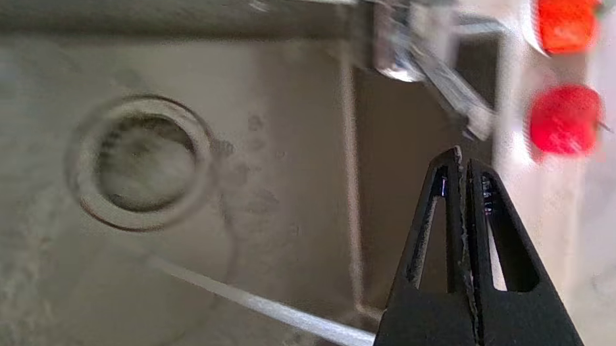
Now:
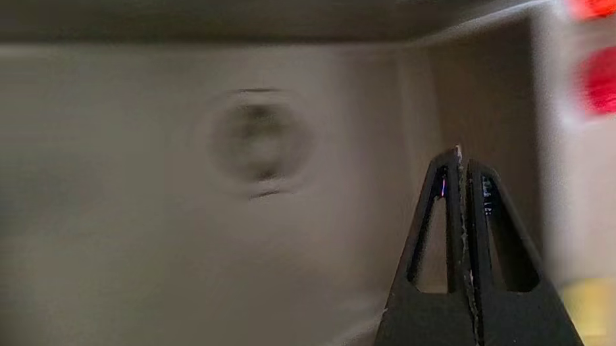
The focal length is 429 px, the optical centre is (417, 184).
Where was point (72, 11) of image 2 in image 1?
out of view
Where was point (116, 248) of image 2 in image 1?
out of view
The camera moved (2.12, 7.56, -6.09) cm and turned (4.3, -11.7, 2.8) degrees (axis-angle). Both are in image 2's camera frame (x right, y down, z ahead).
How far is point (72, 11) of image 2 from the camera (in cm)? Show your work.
Match in image 1: out of view, so can't triangulate
Depth by eye: about 27.3 cm
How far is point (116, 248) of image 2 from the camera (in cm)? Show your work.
Match in image 1: out of view, so can't triangulate
Depth by eye: about 35.5 cm
